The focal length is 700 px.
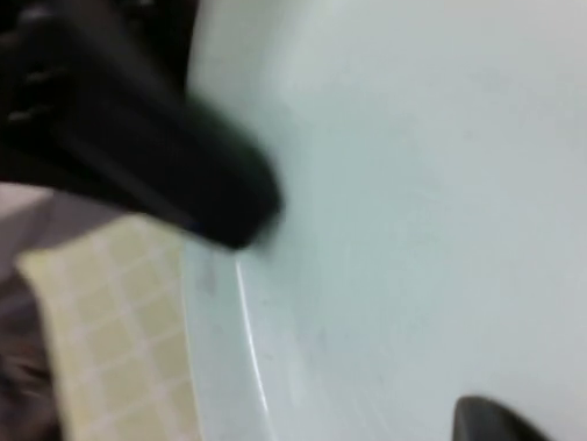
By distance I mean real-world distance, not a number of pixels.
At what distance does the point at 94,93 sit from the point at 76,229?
0.500 meters

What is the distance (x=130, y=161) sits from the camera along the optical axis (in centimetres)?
16.1

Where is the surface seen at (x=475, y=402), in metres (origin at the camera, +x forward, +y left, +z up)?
(0.108, -0.028, -0.028)

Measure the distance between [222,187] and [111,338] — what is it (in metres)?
0.393

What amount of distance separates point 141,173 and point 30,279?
0.481m

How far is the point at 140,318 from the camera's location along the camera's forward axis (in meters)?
0.535

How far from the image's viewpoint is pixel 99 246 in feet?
1.993

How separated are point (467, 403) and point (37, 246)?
1.922ft

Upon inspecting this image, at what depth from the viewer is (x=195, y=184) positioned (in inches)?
6.53

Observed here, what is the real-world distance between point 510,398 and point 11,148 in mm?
124

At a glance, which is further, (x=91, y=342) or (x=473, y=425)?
(x=91, y=342)

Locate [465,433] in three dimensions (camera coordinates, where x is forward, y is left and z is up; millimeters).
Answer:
(100, -25, -31)

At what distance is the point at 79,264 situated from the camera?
0.598 metres

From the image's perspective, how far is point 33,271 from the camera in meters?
0.609

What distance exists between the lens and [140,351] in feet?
1.677

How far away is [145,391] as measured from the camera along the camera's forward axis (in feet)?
1.589

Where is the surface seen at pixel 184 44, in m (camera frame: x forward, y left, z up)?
(0.201, 0.030, 0.049)

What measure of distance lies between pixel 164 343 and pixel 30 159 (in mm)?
358

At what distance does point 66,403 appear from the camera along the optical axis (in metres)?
0.497
